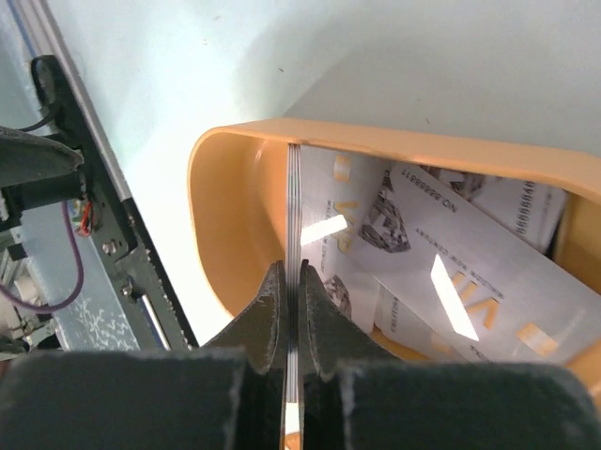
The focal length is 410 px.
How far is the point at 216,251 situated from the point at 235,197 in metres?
0.03

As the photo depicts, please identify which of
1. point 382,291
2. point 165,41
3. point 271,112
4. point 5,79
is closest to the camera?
point 382,291

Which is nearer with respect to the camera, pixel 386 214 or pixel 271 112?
pixel 386 214

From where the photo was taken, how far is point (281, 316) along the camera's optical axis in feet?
0.31

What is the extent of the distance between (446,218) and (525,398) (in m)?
0.12

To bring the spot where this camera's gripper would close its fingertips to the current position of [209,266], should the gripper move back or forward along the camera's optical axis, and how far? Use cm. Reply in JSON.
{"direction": "forward", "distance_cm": 6.4}

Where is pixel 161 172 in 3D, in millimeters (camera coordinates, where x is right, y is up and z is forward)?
(-105, 39, 305)

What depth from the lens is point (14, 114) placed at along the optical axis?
1.713ft

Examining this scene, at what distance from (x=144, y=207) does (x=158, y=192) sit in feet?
0.11

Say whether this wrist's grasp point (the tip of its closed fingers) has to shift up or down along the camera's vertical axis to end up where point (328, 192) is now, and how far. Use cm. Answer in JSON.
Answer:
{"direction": "up", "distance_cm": 3.1}

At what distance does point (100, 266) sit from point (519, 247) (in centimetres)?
44.5

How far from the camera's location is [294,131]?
145 mm

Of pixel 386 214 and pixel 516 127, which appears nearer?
pixel 516 127

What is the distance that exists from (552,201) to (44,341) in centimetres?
107.7

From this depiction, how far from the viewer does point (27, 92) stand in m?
0.46

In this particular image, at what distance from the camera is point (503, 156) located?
11.4 cm

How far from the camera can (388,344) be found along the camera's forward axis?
0.19 m

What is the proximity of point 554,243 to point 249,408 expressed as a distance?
123 mm

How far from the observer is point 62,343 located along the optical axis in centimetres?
75.3

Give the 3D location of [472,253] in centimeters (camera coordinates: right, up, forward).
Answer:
(6.1, -1.0, 14.3)

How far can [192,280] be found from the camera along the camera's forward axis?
32.2 cm

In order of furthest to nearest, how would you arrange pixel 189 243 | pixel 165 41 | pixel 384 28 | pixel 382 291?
1. pixel 189 243
2. pixel 165 41
3. pixel 382 291
4. pixel 384 28

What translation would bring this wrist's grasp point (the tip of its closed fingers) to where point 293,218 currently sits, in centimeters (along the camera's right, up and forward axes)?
(0.0, 1.9, -1.6)

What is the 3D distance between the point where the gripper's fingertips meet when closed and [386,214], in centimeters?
4.4

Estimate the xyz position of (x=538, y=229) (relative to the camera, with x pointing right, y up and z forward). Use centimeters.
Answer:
(7.4, -0.1, 12.6)

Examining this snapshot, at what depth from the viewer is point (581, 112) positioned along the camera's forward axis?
0.12m

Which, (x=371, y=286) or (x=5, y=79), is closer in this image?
(x=371, y=286)
